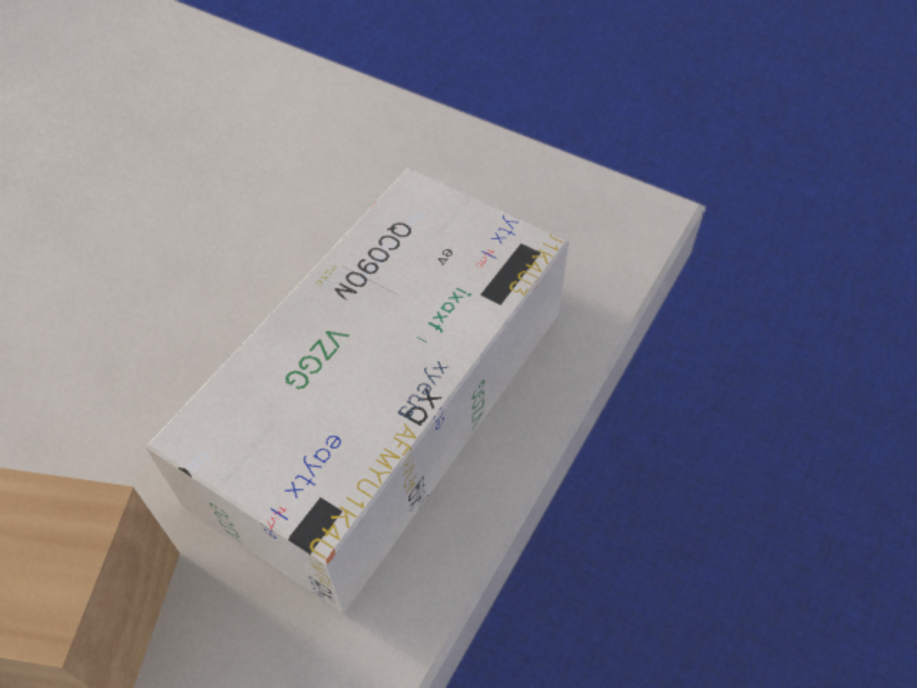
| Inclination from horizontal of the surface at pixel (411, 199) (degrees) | 0 |
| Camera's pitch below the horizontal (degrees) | 56 |
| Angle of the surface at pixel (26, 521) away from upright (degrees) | 90 |
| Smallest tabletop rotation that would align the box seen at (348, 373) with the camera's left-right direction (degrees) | 57 |
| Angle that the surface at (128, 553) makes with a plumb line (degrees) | 0 |
